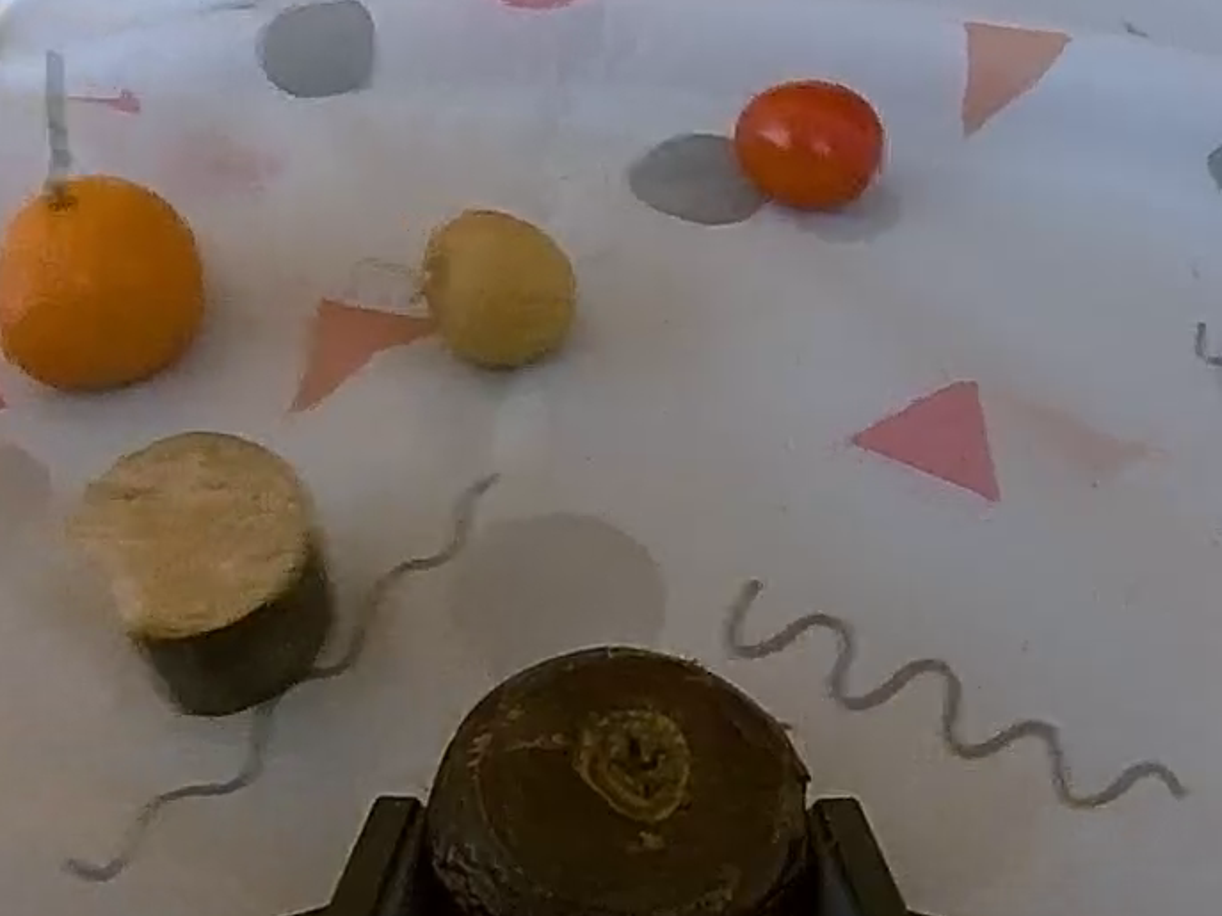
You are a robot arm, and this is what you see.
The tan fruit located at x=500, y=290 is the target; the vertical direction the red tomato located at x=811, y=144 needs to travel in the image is down.
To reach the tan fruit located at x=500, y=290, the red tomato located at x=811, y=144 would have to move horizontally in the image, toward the left.
